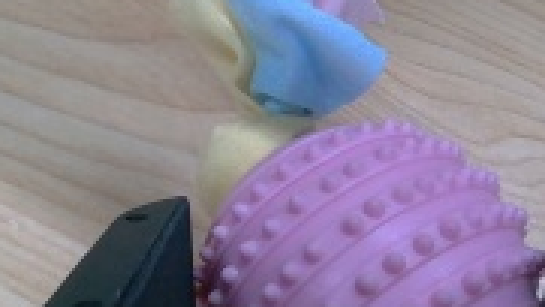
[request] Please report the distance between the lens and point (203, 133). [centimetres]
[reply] 18.0
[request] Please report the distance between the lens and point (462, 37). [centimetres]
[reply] 20.2
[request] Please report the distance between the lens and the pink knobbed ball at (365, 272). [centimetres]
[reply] 8.5
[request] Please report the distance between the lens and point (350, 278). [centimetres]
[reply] 8.6
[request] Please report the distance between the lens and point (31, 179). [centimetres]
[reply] 17.1
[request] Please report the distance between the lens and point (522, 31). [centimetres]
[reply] 20.5
